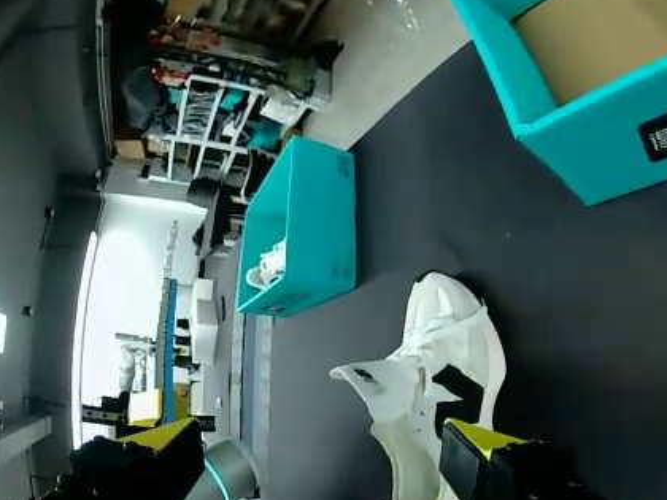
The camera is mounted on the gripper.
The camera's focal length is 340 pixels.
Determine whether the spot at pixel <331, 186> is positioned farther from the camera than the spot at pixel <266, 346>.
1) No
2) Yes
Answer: 1
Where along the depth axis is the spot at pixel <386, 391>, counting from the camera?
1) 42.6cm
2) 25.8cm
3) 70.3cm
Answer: 2
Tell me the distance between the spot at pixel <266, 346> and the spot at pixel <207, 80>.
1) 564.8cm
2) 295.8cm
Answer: 2
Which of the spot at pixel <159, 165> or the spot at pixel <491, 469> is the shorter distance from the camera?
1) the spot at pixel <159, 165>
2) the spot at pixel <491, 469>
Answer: 2
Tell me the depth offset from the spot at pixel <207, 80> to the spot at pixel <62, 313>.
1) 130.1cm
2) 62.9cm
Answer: 2
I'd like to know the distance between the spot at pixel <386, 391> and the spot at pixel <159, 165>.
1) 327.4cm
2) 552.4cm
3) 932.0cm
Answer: 2
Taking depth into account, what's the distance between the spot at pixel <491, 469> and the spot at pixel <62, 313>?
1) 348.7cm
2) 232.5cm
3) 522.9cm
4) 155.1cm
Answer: 3
